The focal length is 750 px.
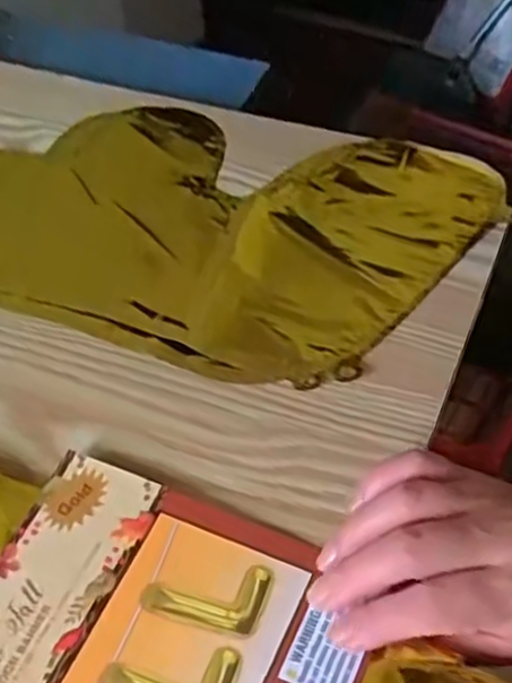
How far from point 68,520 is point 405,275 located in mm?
227

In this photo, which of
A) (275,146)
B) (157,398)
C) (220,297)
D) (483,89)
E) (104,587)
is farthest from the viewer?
(483,89)

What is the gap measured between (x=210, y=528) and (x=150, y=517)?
28mm

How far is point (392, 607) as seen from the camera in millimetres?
271

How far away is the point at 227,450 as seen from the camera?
357 mm

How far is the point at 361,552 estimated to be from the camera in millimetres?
291

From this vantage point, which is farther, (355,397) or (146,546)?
(355,397)

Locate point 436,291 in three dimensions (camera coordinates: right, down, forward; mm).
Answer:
(99, -25, 424)

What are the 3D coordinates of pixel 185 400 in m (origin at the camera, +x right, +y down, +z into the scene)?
(-0.036, 0.031, 0.380)

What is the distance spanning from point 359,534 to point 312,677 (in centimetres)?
6.0

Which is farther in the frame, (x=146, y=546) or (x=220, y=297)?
(x=220, y=297)

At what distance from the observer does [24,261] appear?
0.448 metres

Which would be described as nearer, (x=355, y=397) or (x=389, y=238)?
(x=355, y=397)

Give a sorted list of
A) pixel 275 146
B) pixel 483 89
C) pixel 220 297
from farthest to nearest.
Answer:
pixel 483 89 > pixel 275 146 > pixel 220 297

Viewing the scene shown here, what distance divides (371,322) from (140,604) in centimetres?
19.5

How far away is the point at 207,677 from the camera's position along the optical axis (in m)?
0.277

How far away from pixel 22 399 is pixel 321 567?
0.588 ft

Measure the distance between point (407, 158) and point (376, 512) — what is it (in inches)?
10.76

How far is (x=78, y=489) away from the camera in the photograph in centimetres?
33.8

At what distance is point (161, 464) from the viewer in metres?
0.350

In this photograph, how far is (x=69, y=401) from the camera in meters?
0.380

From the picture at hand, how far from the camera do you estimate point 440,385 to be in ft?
1.242

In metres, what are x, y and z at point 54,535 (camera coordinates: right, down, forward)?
(-0.090, 0.086, 0.323)
